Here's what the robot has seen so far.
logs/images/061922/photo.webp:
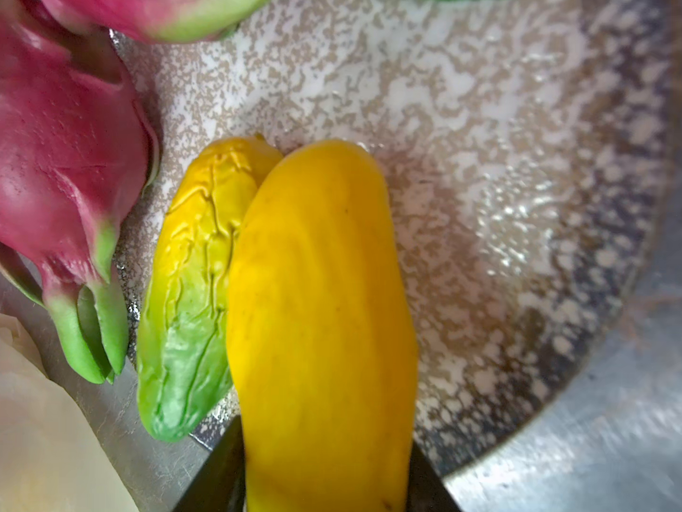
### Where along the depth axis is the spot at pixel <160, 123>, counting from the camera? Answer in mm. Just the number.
172

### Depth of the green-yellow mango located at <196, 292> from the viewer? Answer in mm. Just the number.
106

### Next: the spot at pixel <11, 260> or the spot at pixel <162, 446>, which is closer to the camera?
spot at pixel <11, 260>

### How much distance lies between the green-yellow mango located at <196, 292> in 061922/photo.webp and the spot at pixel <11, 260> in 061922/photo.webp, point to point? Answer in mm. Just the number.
120

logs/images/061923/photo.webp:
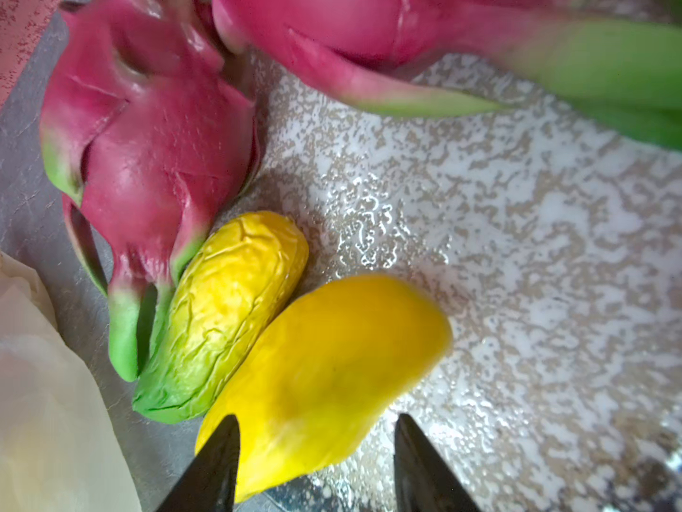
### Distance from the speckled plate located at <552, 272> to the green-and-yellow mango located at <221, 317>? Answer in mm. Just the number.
129

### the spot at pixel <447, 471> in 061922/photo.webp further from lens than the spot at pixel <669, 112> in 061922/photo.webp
yes

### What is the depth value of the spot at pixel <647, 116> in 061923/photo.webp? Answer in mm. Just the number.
108

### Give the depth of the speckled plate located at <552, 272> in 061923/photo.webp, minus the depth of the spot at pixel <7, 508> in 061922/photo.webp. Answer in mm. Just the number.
-57

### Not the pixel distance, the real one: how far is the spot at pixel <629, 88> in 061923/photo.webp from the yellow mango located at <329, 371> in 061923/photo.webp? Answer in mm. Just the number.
111

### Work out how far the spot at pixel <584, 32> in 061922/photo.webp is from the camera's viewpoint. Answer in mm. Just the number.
89

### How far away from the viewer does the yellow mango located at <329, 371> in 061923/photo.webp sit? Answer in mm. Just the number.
108

